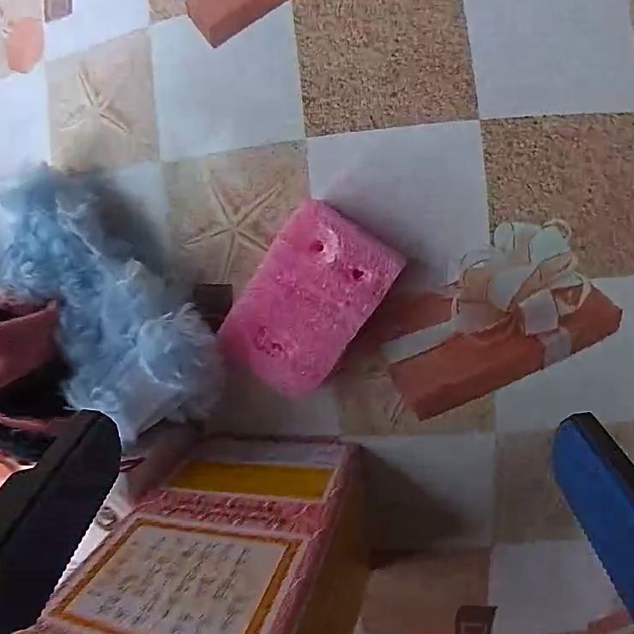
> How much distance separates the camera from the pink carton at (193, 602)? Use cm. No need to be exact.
About 12 centimetres.
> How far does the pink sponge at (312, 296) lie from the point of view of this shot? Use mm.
About 187 millimetres.
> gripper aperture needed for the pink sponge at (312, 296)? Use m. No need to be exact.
About 0.04 metres.
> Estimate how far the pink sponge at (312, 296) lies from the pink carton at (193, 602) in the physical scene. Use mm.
About 111 millimetres.
